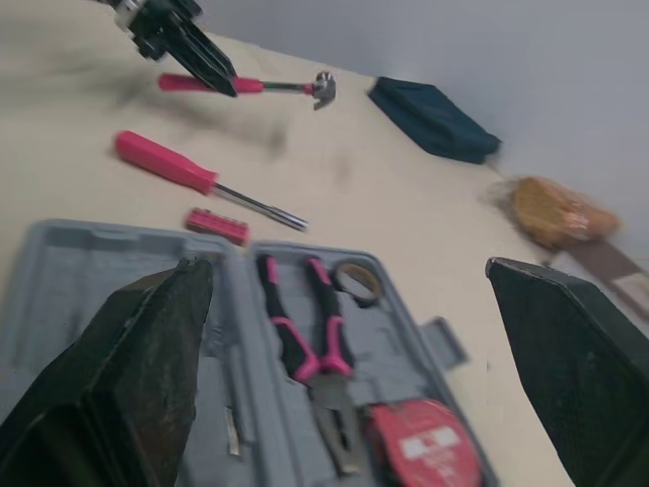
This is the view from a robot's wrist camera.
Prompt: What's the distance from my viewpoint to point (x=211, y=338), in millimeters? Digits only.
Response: 225

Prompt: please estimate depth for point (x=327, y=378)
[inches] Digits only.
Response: 9.1

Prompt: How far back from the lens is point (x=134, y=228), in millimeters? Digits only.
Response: 252

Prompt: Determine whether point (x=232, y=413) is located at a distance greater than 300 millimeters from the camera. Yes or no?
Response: No.

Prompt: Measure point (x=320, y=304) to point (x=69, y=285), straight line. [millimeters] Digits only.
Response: 153

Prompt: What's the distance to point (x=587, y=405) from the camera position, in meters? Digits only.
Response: 0.064

